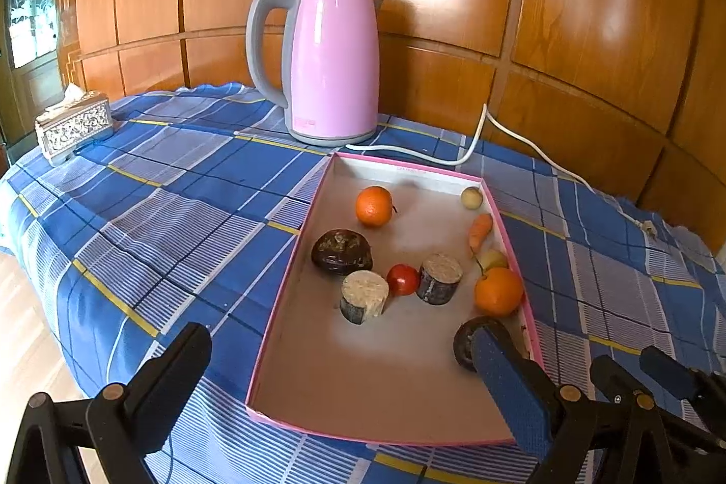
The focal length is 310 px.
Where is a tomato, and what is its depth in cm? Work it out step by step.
Pixel: (402, 279)
Opposite edges: (402, 264), (404, 295)
Size in the image = √((404 − 402)² + (295 − 264)²) = 31 px
Real size ≈ 2.4 cm
Distance from the camera = focal length × real size ÷ size in the image = 310 × 2.4 ÷ 31 = 24.0 cm
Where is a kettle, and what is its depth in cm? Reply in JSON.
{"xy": [330, 62], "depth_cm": 36.9}
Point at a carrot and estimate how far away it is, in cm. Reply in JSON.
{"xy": [480, 229], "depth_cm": 29.4}
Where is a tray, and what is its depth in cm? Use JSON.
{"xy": [287, 311], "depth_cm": 22.5}
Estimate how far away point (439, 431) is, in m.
0.162
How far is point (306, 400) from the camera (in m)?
0.176
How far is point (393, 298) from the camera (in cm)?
24.3
